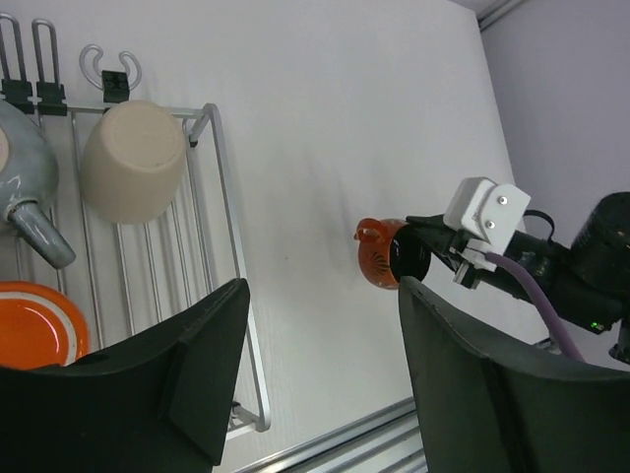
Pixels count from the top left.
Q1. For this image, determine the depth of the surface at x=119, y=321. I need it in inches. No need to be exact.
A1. 14 in

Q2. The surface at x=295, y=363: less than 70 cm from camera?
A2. Yep

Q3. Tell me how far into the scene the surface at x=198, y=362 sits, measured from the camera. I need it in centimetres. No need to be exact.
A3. 9 cm

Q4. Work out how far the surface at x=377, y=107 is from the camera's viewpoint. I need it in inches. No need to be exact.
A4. 24 in

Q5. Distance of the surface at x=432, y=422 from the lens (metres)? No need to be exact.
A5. 0.10 m

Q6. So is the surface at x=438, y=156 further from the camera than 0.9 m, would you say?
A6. Nope

